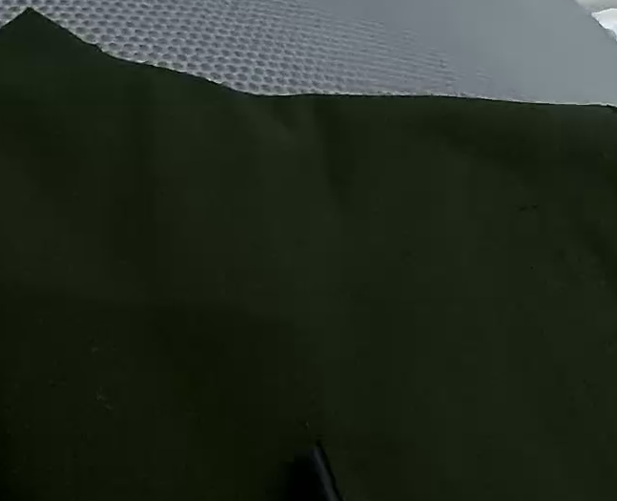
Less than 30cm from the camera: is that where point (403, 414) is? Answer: yes
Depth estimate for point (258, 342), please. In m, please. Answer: 0.141
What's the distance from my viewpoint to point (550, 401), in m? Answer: 0.176
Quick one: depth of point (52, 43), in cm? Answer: 17.3
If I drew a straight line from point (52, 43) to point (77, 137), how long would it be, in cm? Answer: 5.2
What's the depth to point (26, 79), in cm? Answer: 15.1
